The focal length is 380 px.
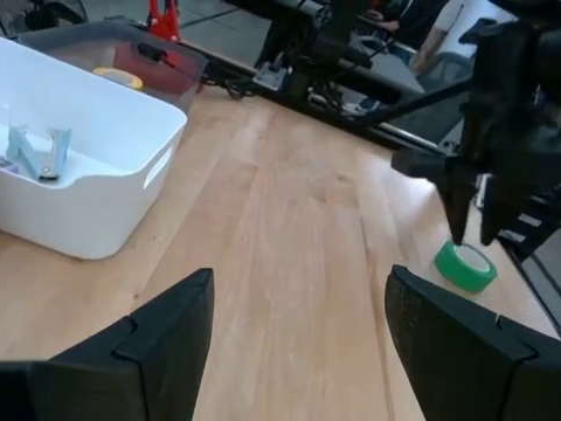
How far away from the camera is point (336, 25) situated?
2.113ft

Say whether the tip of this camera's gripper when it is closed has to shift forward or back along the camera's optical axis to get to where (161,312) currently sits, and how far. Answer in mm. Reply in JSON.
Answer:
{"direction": "back", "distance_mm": 35}

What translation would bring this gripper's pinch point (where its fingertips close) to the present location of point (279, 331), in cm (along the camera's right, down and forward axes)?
(-0.5, 6.9, 17.0)

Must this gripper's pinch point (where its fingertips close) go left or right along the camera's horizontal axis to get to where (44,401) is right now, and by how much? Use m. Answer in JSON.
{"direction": "left", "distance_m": 0.028}

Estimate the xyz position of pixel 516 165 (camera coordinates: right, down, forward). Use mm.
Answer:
(207, -40, 341)

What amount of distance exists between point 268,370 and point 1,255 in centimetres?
19.3

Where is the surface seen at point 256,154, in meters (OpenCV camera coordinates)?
(-0.033, -0.074, 0.505)

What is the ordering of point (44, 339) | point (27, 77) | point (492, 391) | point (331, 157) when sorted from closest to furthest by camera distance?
point (492, 391) → point (44, 339) → point (27, 77) → point (331, 157)

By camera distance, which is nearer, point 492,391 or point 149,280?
point 492,391

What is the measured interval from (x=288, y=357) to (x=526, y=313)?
1.057ft

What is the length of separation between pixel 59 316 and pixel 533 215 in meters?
0.85

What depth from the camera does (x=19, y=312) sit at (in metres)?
0.22

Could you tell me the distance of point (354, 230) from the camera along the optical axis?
0.44m

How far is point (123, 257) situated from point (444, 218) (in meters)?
0.46

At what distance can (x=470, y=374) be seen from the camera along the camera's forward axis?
2.77 inches

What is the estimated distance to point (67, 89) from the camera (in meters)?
0.33

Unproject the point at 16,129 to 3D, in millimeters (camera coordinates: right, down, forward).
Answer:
(-215, -66, 297)

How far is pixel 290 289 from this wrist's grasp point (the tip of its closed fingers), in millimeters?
218

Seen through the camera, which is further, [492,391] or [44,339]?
[44,339]

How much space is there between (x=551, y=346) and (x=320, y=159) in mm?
518

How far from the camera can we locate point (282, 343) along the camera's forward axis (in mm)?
273

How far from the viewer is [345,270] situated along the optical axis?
1.222 ft

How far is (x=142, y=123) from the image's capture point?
1.099ft

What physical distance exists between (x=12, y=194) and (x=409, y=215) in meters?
0.46

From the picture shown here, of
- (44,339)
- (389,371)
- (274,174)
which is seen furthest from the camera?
(274,174)

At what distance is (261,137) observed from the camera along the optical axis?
21.97 inches

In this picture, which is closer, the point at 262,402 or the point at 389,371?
the point at 262,402
